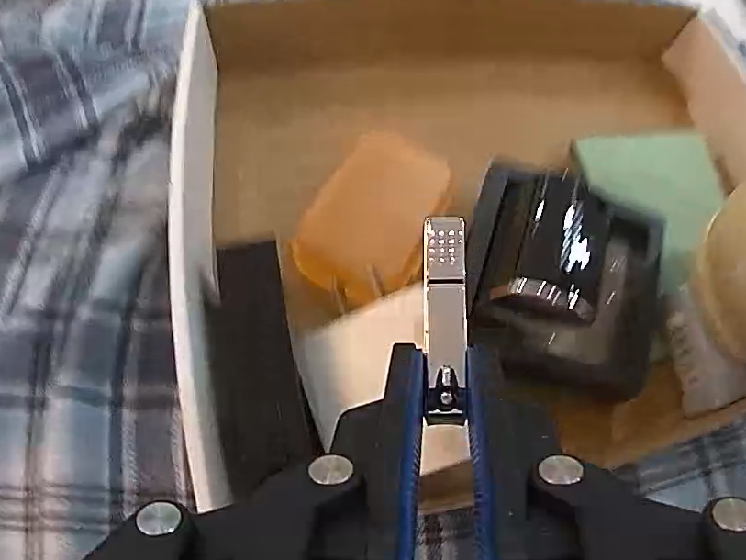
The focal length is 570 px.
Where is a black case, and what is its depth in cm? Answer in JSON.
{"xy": [566, 279], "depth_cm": 15.7}
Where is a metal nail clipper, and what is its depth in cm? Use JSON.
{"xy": [447, 279], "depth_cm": 12.9}
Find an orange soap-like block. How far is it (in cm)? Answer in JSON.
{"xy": [373, 218], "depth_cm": 18.2}
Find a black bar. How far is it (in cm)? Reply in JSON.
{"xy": [255, 330], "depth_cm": 14.2}
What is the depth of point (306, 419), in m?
0.137
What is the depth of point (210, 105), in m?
0.201
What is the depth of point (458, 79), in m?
0.246
